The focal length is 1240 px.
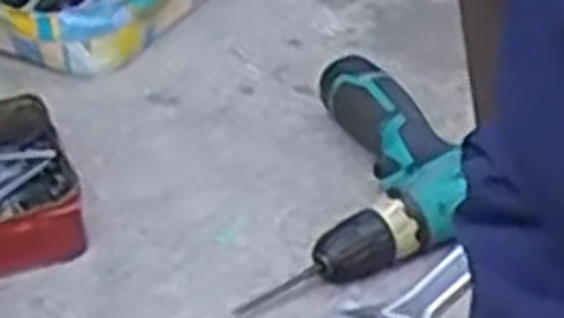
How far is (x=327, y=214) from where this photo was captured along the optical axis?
914 mm

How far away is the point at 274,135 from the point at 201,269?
0.17 m

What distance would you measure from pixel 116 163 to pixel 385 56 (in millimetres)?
276

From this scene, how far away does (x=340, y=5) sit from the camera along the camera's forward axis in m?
1.15

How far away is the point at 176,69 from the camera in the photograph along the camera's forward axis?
106.3cm

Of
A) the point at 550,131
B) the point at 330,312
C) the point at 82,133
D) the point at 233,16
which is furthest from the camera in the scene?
the point at 233,16

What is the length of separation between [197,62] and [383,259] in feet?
0.98

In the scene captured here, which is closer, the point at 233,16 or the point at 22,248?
the point at 22,248

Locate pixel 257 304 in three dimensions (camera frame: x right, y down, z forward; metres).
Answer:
(-0.017, 0.097, 0.834)

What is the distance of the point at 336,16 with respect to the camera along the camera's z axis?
3.745 ft

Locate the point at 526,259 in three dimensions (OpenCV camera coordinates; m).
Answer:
(0.073, 0.030, 0.382)

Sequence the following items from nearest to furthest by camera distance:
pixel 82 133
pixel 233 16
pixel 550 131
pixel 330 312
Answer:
pixel 550 131 < pixel 330 312 < pixel 82 133 < pixel 233 16

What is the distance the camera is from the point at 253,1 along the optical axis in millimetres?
1153

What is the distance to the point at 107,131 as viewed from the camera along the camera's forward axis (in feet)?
3.20

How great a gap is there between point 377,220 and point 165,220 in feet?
0.51

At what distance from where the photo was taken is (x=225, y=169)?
95.8cm

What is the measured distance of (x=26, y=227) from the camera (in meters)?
0.84

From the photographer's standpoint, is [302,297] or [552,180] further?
[302,297]

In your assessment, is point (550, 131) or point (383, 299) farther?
point (383, 299)

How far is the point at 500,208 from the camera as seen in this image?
1.316 ft

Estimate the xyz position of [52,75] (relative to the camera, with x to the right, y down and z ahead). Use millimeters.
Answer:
(-195, -71, 1044)

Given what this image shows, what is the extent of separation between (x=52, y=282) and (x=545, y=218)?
0.53 metres

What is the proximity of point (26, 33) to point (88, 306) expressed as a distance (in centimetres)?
29.1
